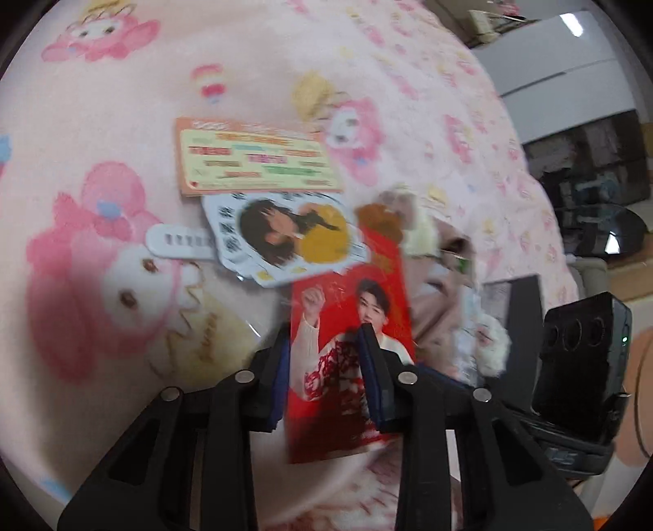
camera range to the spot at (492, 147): 0.56 meters
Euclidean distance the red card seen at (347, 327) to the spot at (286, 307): 0.03 meters
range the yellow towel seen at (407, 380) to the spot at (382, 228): Can't see any yellow towel
